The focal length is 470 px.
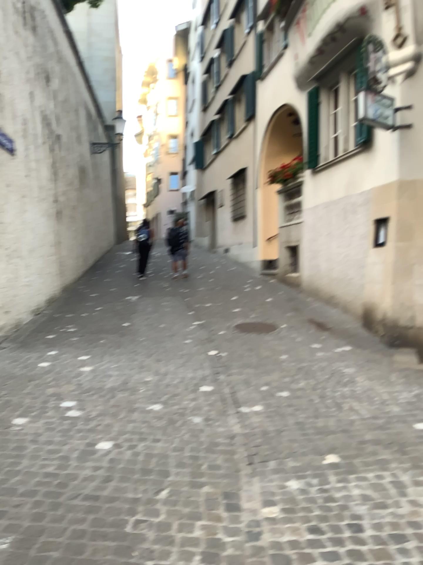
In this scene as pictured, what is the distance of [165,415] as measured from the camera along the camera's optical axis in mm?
3850

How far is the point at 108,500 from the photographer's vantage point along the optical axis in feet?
8.14

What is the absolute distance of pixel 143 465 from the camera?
290cm

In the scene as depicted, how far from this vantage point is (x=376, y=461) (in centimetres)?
302

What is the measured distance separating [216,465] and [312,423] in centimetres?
107

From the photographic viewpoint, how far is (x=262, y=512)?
244 cm

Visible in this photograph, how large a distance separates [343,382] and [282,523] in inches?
107

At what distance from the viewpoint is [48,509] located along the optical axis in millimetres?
2361

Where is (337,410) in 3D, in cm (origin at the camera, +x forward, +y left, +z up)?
(399, -108, -115)

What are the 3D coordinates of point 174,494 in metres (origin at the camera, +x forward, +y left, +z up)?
(2.59, 0.20, -1.21)

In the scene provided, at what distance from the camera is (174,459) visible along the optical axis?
303cm

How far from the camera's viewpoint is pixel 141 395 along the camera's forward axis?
14.2ft

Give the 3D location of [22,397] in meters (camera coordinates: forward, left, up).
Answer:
(4.00, 1.62, -1.04)

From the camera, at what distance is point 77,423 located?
3.51m
